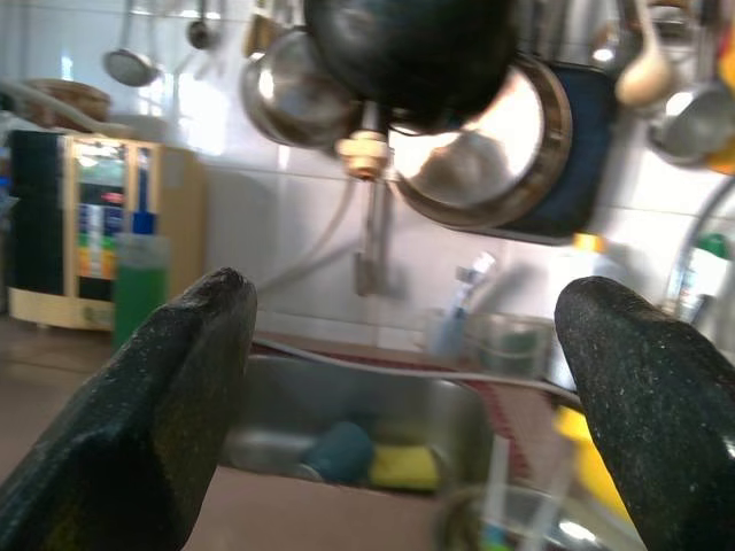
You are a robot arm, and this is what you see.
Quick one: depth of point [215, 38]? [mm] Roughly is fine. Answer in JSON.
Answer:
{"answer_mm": 731}
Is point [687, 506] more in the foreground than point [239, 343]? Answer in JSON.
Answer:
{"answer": true}
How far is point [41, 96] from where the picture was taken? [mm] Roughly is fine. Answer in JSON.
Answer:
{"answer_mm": 618}
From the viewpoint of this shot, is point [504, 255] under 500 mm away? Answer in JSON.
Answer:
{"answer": false}
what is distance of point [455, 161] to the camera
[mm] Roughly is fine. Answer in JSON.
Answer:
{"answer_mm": 647}
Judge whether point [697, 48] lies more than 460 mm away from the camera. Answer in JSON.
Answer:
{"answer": true}
